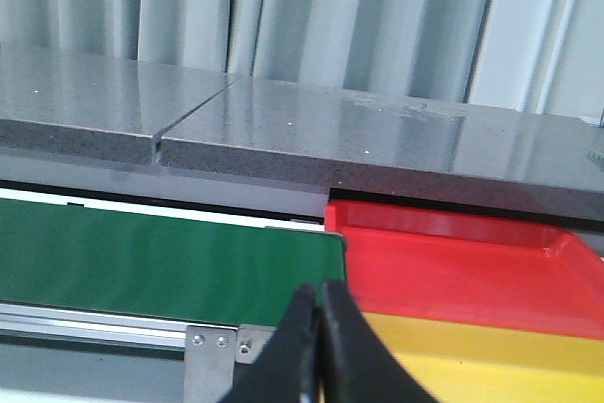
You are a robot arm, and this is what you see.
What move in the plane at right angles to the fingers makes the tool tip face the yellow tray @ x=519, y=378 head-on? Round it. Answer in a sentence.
Correction is 0.16 m to the right and 0.22 m down.

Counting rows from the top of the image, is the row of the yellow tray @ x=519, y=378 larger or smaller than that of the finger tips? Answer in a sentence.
The row number is larger for the yellow tray @ x=519, y=378.

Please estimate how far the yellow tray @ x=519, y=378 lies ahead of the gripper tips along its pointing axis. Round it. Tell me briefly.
Looks like 0.23 m.

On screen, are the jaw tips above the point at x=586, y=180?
No.

